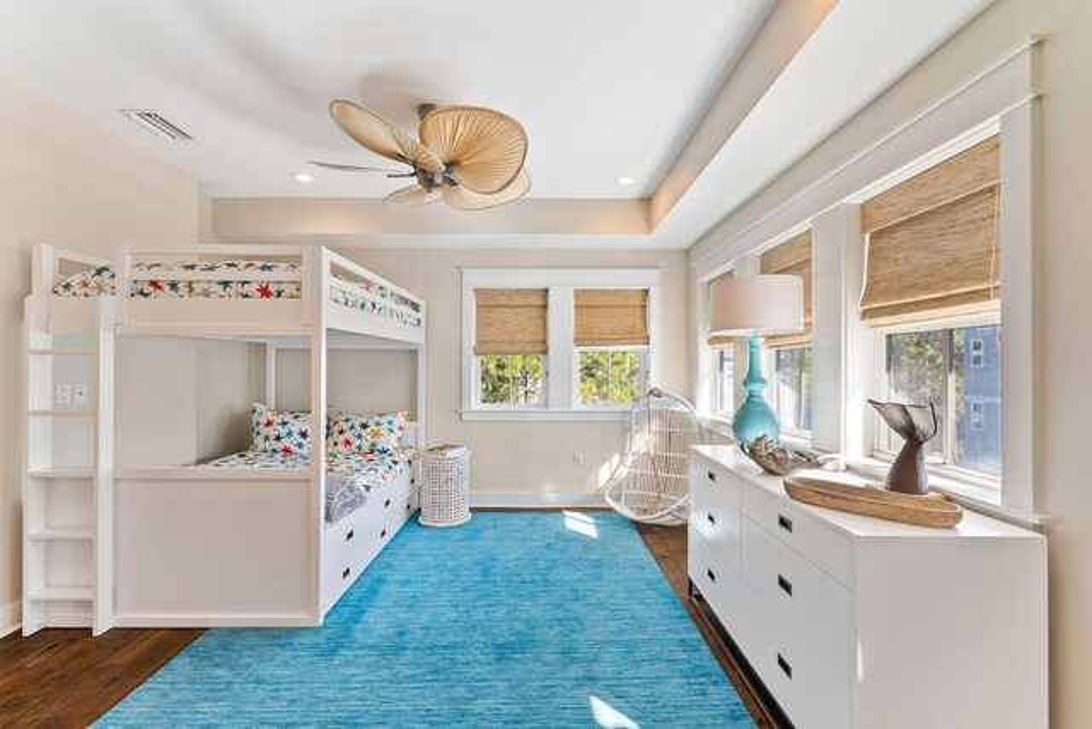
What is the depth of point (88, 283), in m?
2.178
